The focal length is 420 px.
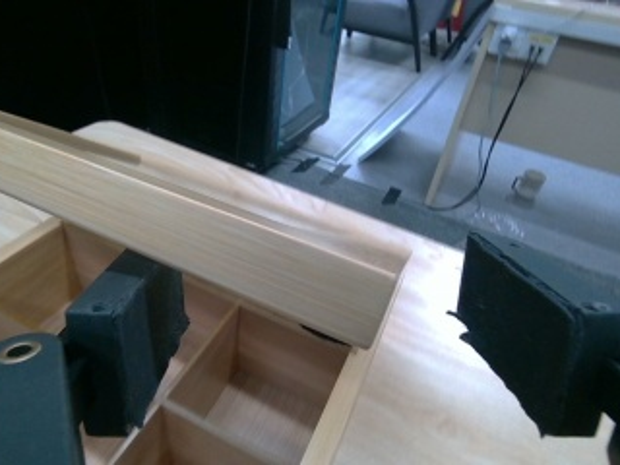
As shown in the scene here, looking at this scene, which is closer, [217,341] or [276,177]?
[217,341]

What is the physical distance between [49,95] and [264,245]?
4.267 ft

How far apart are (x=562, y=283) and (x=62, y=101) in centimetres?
135.5

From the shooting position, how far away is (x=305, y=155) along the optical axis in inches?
73.61

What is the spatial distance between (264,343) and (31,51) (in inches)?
44.86

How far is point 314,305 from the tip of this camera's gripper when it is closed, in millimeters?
45

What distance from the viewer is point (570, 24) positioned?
1165 millimetres

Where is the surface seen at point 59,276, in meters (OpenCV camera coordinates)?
(-0.173, 0.030, 0.280)

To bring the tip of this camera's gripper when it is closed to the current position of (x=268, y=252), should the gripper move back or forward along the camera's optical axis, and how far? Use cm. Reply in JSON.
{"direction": "back", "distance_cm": 4.3}

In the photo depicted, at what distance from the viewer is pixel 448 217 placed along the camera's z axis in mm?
1632

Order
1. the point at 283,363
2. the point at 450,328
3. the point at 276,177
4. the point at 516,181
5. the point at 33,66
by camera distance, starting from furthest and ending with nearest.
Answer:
the point at 516,181 → the point at 276,177 → the point at 33,66 → the point at 450,328 → the point at 283,363

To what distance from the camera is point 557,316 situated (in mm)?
69

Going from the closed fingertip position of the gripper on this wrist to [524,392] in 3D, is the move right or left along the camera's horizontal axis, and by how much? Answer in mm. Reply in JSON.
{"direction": "right", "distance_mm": 35}

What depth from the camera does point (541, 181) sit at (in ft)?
5.867

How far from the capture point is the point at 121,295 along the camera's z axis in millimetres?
67

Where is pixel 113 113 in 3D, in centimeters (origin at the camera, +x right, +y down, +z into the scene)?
(-63.6, -38.5, 132.3)

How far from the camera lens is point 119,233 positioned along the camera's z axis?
0.078 metres

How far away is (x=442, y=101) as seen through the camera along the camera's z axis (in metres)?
2.573

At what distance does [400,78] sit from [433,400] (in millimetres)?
2812

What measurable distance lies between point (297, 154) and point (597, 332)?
72.73 inches

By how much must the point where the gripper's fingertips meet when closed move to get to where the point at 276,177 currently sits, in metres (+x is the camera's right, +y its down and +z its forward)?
(-0.143, -0.231, 1.597)

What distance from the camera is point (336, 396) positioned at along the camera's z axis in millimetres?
199

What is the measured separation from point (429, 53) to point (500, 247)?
3595mm

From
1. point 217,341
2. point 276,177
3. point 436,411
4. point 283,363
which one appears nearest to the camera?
point 217,341

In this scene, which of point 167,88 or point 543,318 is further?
point 167,88

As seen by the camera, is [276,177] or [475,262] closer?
[475,262]

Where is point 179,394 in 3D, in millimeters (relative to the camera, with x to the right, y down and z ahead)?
(-64, 79, 201)
